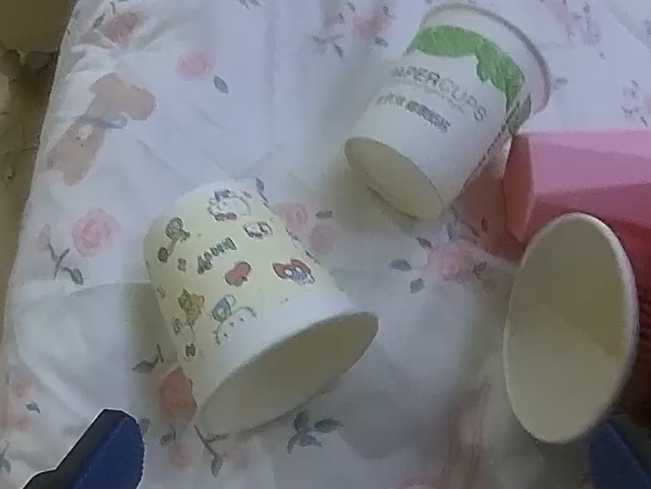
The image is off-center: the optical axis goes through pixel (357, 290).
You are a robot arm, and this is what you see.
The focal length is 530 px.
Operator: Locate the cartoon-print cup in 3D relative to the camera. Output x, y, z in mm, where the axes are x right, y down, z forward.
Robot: (-34, 10, 155)
